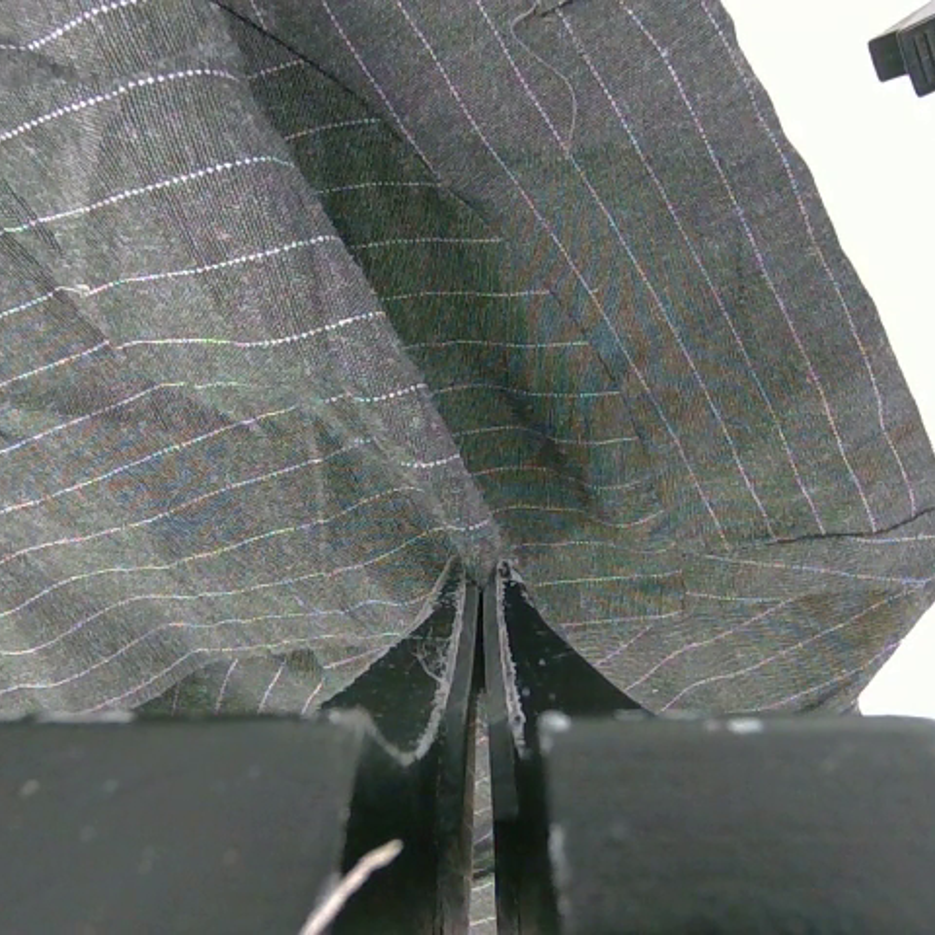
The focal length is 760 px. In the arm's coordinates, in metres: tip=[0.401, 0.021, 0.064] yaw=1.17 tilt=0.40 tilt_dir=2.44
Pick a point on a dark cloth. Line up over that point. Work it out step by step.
Dark cloth: at (281, 306)
Spot straight below the gripper: (460, 469)
Offset right in the image ~ -0.036 m
Offset up in the image ~ 0.048 m
Image right, in the arm's axes = (cos(yaw), sin(yaw)) = (cos(1.17), sin(1.17)) = (0.390, 0.921)
Image up, in the arm's axes = (-sin(yaw), cos(yaw)) = (-0.921, 0.390)
Move = offset right * image right + offset up * image up = -0.036 * (0.390, 0.921) + 0.048 * (-0.921, 0.390) = (-0.058, -0.014) m
Goal = tip + move = (0.401, 0.021) + (-0.058, -0.014) = (0.343, 0.007) m
Distance to move = sqrt((-0.058)**2 + (-0.014)**2) = 0.060 m
Lined up already (within 0.02 m)? 0.060 >= 0.02, so no
